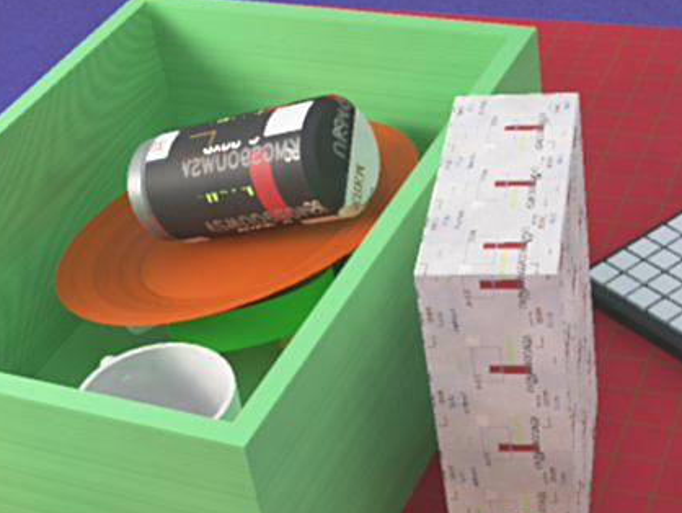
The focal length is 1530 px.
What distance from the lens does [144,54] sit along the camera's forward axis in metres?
1.093

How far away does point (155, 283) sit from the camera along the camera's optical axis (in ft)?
3.166

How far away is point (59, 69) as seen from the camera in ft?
3.344

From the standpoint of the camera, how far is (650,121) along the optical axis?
1179 millimetres

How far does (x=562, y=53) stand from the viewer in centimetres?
128.5

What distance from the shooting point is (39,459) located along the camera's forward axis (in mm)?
773

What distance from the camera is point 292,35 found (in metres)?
1.046

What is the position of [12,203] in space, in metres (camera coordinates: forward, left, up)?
(0.983, 0.209, 0.034)

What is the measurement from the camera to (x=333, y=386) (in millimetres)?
773

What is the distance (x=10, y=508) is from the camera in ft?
2.667
